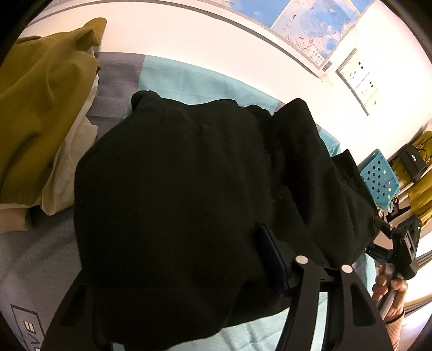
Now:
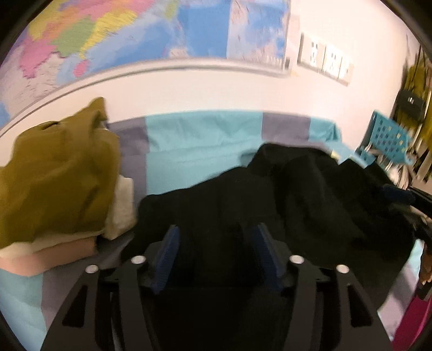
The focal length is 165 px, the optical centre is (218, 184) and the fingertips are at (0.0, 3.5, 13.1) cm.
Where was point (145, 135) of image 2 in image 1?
[137, 76]
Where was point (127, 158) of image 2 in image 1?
[105, 99]
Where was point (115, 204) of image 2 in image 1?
[64, 159]
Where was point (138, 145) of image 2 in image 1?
[123, 87]
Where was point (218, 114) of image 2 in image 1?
[231, 83]
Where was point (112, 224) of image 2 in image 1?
[52, 193]
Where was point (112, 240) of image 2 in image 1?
[51, 215]
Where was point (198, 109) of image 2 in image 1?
[212, 68]
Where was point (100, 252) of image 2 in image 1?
[38, 226]
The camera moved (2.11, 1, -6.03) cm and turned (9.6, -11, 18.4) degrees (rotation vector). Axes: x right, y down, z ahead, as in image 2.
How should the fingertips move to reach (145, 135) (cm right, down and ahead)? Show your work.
Match in image 1: (137, 76)
Lens distortion: too large to triangulate
Depth by eye ≈ 29.6 cm
Right of the camera ≈ -14.4 cm
Down from the camera ≈ -9.9 cm
From the fingertips = (right, down, depth) − fingertips = (-14.4, -9.9, 29.6) − (0.0, 3.5, 13.1) = (-14.4, -13.4, 16.5) cm
Between the fingers? no
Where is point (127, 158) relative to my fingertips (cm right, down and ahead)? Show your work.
Match in image 1: (105, 99)
Lens distortion: too large to triangulate
Depth by eye ≈ 25.8 cm
Right of the camera ≈ -16.1 cm
Down from the camera ≈ -4.7 cm
From the fingertips = (right, down, depth) − fingertips = (-16.1, -4.7, 25.8) − (0.0, 3.5, 13.1) = (-16.1, -8.2, 12.7) cm
Between the fingers? no
